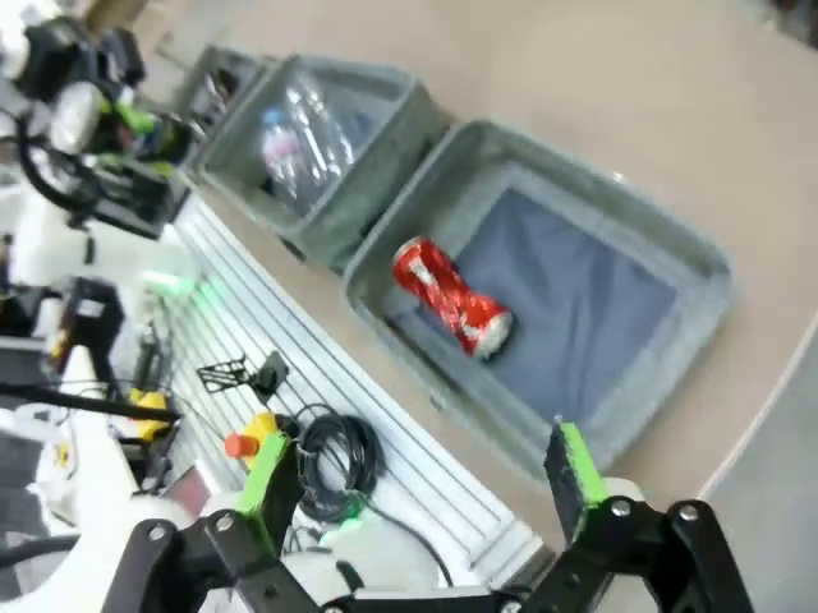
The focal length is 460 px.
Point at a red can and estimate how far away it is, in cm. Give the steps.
Location: (450, 300)
Edge pixels: (401, 246), (501, 345)
Size in pixels = sqrt((501 - 401)^2 + (345 - 246)^2) = 141 px
Real size ≈ 12.8 cm
Distance = focal length * real size / size in pixels = 460 * 12.8 / 141 = 41.8 cm
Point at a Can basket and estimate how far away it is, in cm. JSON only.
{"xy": [665, 275], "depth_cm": 35.7}
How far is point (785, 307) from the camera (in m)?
0.303
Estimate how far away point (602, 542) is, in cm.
8.5
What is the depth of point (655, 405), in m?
0.278
